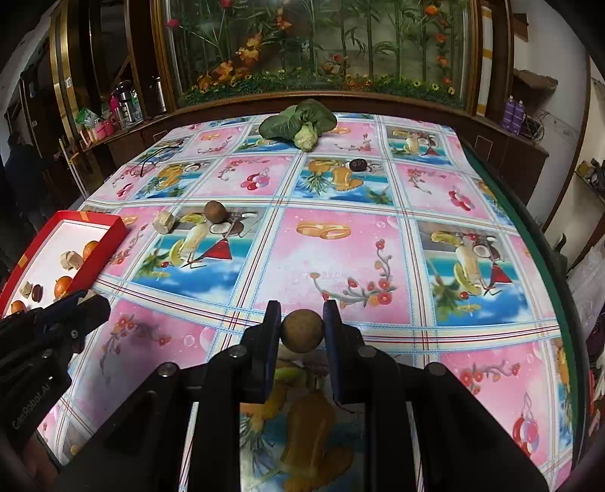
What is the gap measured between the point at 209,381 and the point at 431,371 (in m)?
0.074

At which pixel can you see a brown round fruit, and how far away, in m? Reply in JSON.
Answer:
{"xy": [302, 336], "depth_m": 0.108}

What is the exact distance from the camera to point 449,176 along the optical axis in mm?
309

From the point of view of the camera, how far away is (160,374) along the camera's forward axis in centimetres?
6.1

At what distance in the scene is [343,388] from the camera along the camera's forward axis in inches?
2.54

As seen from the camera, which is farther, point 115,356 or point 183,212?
point 183,212

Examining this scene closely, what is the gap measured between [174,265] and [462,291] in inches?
10.75

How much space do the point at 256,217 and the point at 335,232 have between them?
3.44 inches

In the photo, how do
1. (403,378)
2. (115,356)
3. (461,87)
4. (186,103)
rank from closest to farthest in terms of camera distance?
(403,378) < (115,356) < (461,87) < (186,103)

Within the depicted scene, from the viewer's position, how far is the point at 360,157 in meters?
0.350

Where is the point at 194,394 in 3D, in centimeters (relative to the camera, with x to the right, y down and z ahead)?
(-3.7, 5.1, 6.4)

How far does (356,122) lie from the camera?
428 mm

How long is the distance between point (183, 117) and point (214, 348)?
57.79 inches

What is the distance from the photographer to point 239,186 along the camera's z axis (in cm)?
30.2

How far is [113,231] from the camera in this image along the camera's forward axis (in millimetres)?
224

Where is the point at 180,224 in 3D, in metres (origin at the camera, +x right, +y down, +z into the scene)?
(-0.144, -0.031, 0.255)

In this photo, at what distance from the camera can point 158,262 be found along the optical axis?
21.3 centimetres

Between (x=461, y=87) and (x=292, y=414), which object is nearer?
(x=292, y=414)
